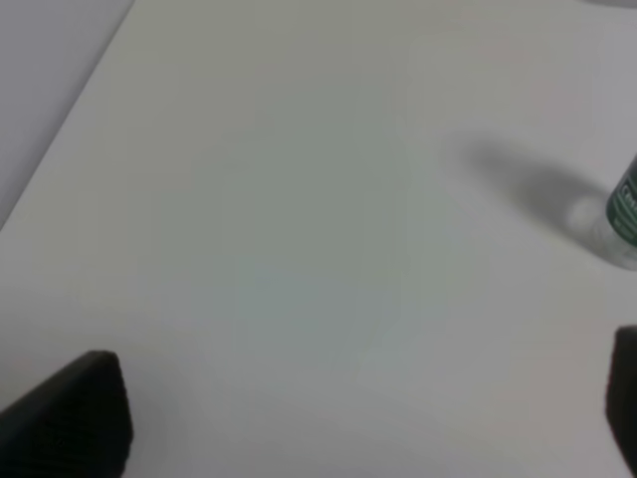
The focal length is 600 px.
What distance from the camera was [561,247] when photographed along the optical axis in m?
0.444

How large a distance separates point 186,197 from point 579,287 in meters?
0.292

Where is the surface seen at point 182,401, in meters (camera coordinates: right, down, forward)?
(-0.081, 0.100, 0.364)

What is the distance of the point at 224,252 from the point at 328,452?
158mm

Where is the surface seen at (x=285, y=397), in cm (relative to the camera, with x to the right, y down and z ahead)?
(-2.0, 9.8, 36.7)

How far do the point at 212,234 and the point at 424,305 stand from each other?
160 mm

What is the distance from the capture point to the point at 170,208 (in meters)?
0.456

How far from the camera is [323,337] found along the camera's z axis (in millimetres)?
393

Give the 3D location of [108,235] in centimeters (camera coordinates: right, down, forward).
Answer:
(-15.1, 0.0, 43.9)

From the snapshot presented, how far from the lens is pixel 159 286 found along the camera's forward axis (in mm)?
414

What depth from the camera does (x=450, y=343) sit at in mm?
393

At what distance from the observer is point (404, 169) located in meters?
0.485

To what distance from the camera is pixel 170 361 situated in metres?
0.380

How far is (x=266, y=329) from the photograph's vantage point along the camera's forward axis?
39.6 cm

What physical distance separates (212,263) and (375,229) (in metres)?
0.122

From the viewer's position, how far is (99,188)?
1.528ft

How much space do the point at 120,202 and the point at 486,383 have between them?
0.289 meters

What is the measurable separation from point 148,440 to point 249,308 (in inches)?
4.02
